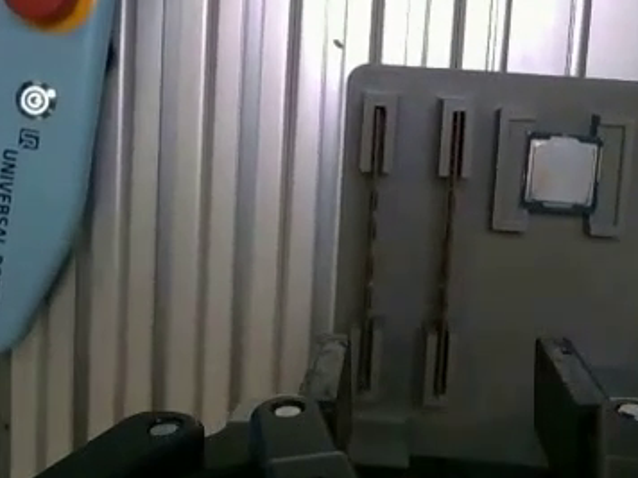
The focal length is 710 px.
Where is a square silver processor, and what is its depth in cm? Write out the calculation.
Pixel: (563, 163)
Opposite edges: (558, 213), (565, 136)
Size in the image = √((565 − 558)² + (213 − 136)²) = 77 px
True size ≈ 3.7 cm
Depth = focal length × true size ÷ size in the image = 710 × 3.7 ÷ 77 = 34.1 cm
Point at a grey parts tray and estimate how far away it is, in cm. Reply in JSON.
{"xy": [481, 247], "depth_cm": 34.7}
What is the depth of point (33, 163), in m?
0.32
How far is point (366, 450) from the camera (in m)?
0.34
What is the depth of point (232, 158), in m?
0.35
